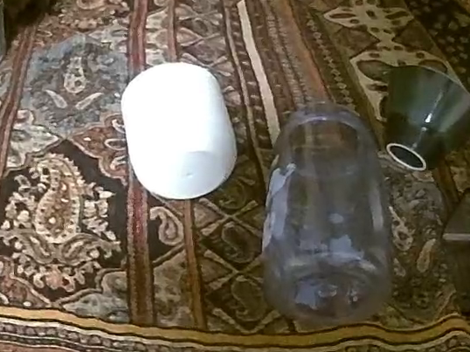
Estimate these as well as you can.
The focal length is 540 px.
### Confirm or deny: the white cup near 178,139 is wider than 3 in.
No

